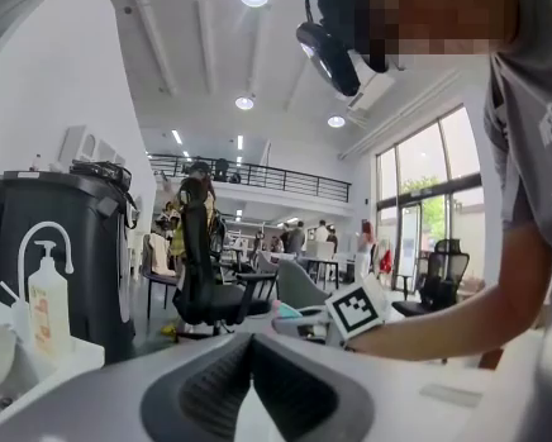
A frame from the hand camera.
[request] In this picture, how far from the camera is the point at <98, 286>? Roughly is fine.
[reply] 62 cm
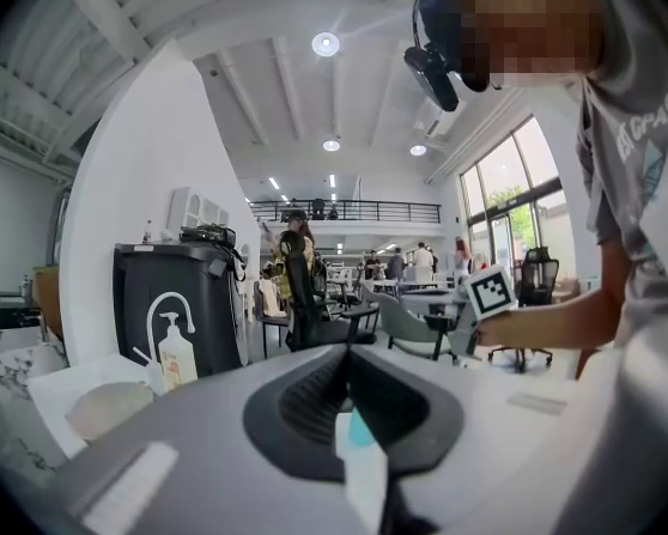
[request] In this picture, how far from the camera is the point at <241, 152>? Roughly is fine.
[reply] 641 cm
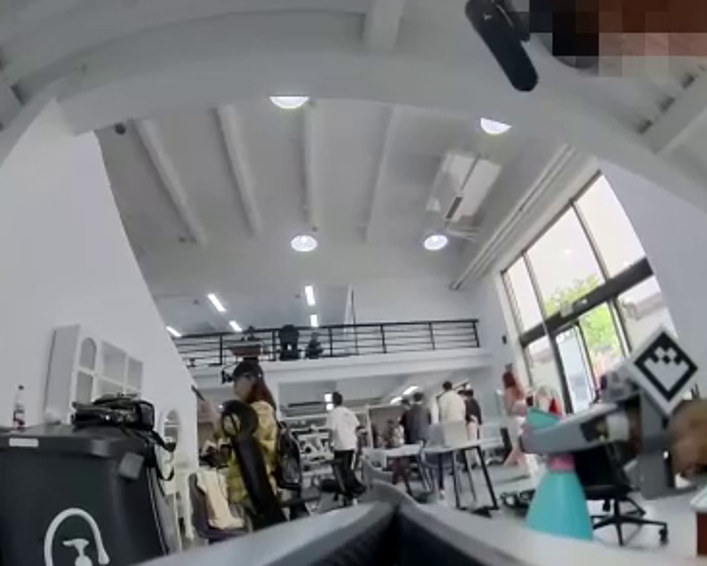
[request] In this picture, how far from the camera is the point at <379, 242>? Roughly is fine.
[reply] 824 cm
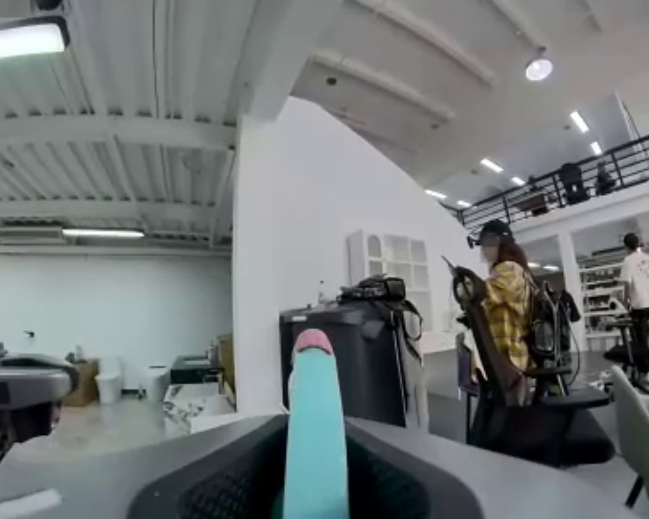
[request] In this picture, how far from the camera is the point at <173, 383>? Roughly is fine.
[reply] 209 cm
